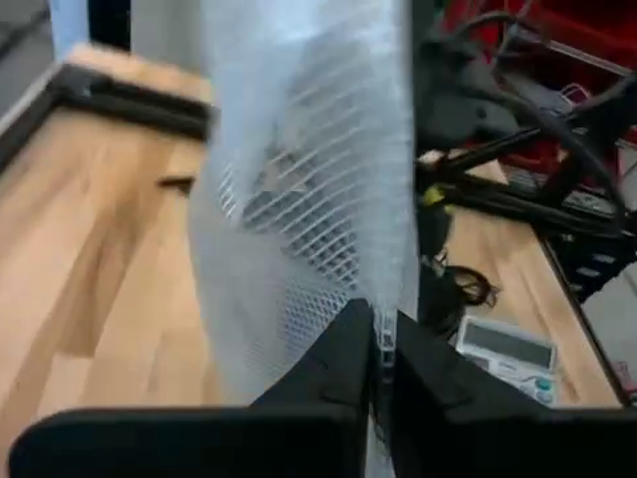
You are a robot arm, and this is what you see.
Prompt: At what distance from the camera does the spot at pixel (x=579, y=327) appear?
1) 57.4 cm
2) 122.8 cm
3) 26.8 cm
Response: 1

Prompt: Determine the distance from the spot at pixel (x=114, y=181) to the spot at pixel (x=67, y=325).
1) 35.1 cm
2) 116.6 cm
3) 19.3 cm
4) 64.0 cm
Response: 3

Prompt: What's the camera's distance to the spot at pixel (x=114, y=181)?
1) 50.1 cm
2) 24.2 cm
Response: 1

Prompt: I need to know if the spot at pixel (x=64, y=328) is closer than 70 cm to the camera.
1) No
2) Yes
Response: 2

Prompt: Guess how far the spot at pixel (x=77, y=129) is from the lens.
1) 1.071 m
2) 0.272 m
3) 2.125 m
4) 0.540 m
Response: 4

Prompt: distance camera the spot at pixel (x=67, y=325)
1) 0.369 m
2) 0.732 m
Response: 1

